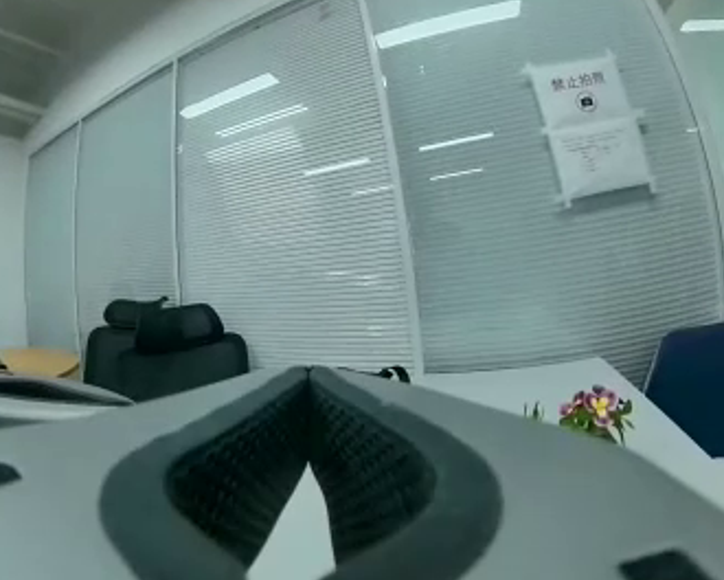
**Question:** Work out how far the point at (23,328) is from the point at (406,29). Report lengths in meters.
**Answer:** 3.635 m.

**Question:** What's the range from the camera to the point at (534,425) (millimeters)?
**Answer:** 83 mm.

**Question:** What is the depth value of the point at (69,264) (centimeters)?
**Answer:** 179.7 cm.

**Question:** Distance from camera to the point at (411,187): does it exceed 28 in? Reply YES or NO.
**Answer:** YES.

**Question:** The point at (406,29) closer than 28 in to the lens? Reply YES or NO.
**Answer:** NO.

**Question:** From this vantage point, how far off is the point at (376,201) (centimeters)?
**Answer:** 113.4 cm.

